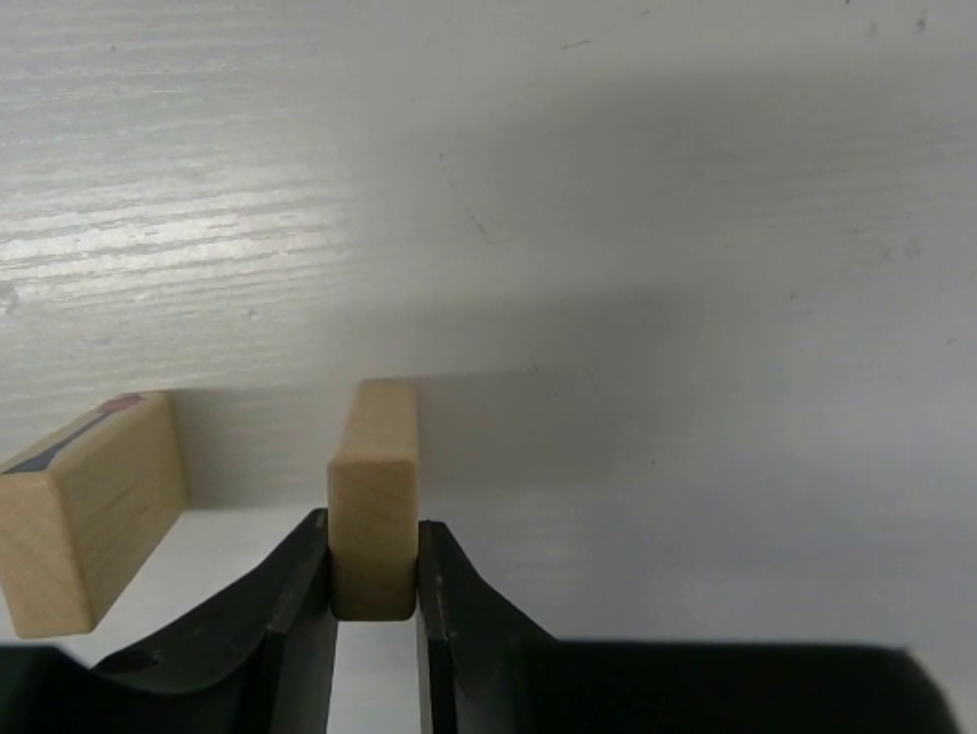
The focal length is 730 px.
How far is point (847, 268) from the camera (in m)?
0.164
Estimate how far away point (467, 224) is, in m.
0.161
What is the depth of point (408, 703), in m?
0.197
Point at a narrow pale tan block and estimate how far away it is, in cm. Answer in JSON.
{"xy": [76, 511], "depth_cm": 12.0}
